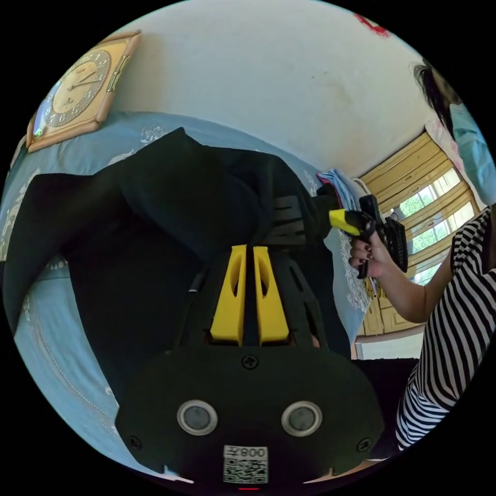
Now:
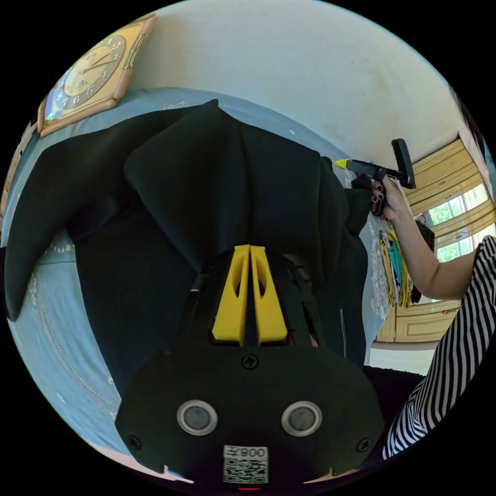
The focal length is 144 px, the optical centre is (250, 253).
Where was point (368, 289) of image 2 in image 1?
[341, 286]
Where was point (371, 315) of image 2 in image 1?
[349, 310]
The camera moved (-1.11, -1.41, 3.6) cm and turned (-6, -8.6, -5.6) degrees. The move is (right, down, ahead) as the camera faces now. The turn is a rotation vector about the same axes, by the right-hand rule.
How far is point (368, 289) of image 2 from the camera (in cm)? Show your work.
In image 1: (341, 286)
Lens distortion: too large to triangulate
Depth by eye ≈ 43.9 cm
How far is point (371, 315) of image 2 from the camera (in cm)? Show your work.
In image 1: (349, 310)
Lens distortion: too large to triangulate
Depth by eye ≈ 42.2 cm
